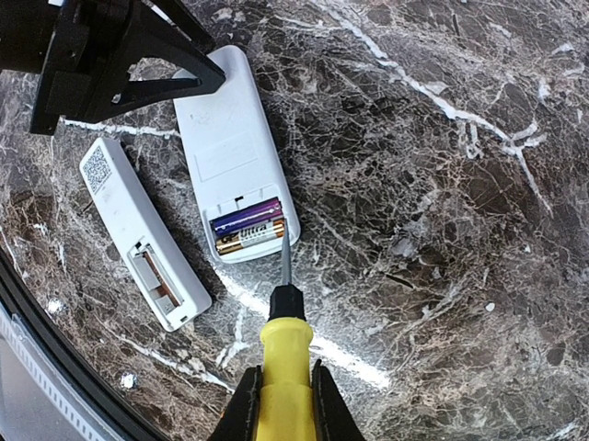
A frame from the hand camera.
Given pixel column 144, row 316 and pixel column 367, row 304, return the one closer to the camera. Pixel column 367, row 304.
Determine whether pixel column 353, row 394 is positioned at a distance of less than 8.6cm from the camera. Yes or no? No.
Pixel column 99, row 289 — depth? 23cm.
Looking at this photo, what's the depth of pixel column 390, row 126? 17cm.
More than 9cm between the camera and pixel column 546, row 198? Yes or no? Yes.
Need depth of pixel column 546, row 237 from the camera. 14cm.
